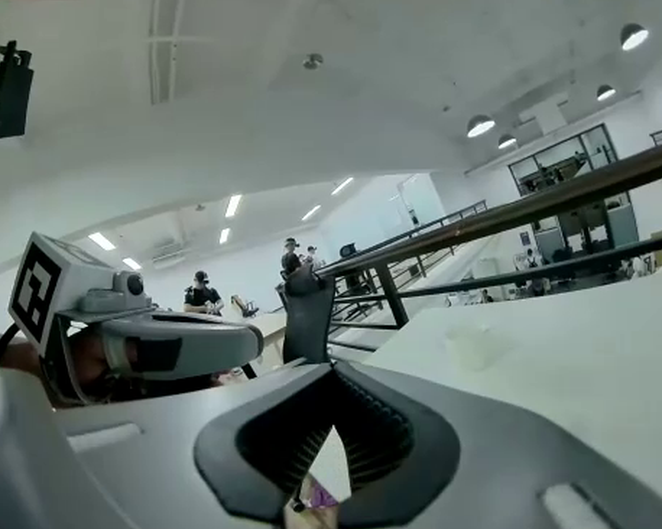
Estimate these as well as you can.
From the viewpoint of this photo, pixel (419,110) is 3.44m away.
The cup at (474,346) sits 0.35m from the camera.
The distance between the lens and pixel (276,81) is 2.26m.
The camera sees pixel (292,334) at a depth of 1.40m.
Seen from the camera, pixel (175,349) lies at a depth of 0.11m.
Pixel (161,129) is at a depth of 1.77m.
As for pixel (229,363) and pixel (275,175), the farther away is pixel (275,175).
